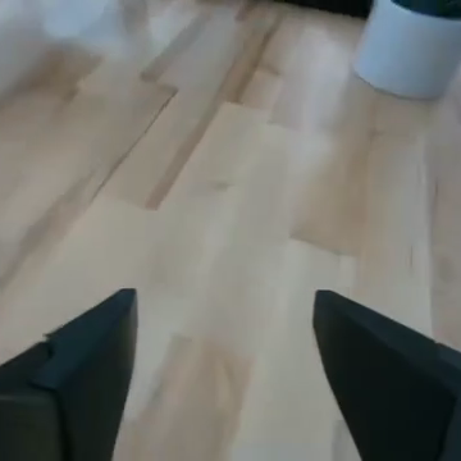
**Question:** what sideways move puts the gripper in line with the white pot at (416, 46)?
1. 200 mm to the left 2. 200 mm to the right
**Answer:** 2. 200 mm to the right

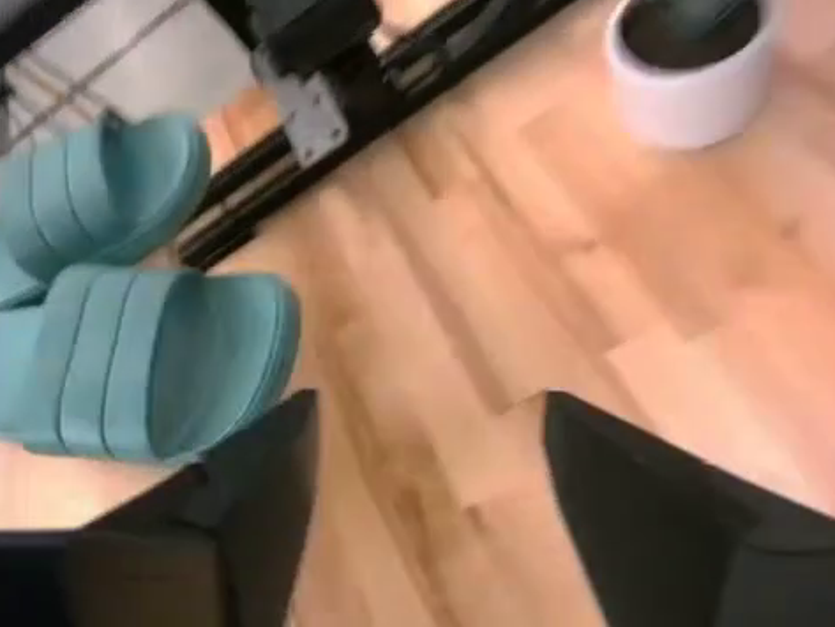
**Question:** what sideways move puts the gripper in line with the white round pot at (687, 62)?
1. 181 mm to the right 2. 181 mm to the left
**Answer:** 1. 181 mm to the right

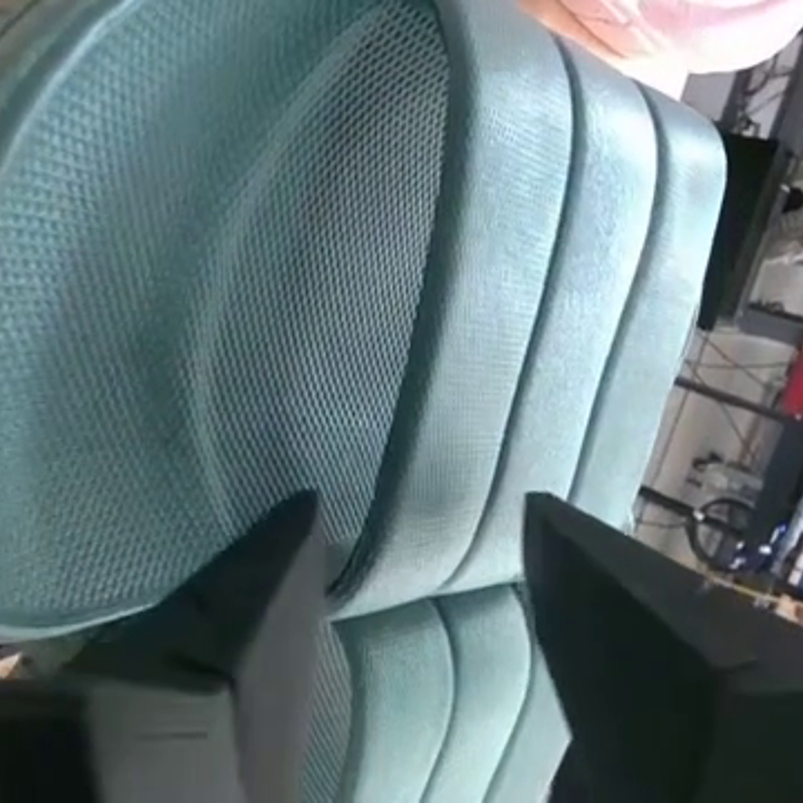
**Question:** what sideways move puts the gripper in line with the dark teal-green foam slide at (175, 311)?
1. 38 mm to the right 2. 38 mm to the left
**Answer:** 2. 38 mm to the left

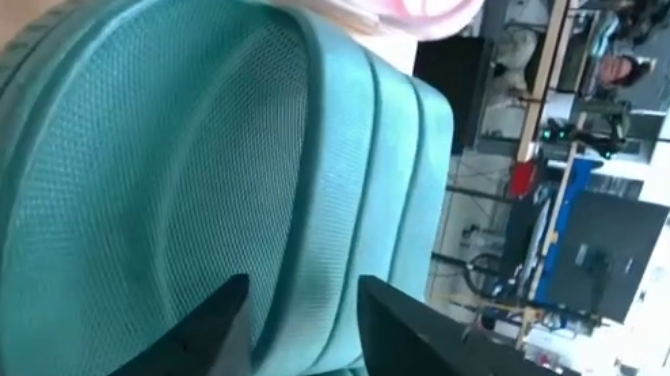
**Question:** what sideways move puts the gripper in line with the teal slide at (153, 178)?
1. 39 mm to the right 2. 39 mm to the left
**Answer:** 2. 39 mm to the left

